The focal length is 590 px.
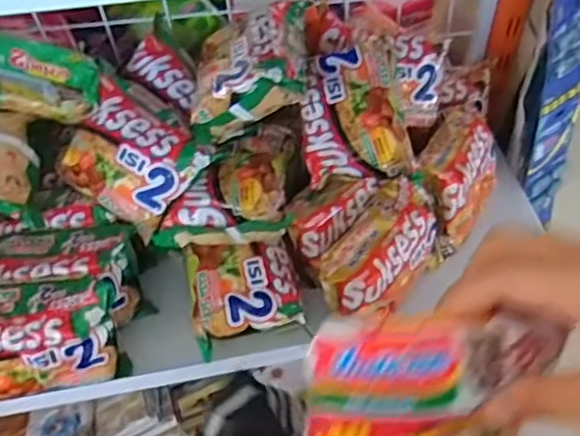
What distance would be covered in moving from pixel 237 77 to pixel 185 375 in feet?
0.92

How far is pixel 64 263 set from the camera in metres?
0.54

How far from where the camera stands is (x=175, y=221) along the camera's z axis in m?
0.56

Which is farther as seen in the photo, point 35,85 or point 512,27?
point 512,27

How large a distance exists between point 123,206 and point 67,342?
0.13 metres

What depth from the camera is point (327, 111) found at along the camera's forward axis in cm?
55.2

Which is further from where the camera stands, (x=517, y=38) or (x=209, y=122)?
(x=517, y=38)

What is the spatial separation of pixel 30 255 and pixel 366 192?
0.31m

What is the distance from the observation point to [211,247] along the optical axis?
574mm

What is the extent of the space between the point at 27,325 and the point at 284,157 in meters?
0.26

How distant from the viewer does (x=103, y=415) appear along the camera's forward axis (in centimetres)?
86.9

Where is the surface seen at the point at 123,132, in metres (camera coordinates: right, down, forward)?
(-0.151, -0.078, 0.556)

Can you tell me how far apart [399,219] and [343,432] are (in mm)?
315

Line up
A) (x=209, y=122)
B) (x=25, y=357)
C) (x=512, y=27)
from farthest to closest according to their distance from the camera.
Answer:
(x=512, y=27) → (x=209, y=122) → (x=25, y=357)

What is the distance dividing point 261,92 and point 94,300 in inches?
8.98

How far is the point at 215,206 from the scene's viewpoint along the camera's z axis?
1.790 ft

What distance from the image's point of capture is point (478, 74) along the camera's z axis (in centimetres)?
68.3

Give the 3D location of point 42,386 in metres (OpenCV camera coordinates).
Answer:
(-0.213, 0.146, 0.539)

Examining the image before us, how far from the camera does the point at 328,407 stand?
0.824ft

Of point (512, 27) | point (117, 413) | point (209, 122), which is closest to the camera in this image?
point (209, 122)

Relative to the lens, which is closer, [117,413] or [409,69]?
[409,69]

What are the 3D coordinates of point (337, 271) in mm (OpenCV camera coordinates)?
(41, 46, 509)

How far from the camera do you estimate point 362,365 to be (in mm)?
237
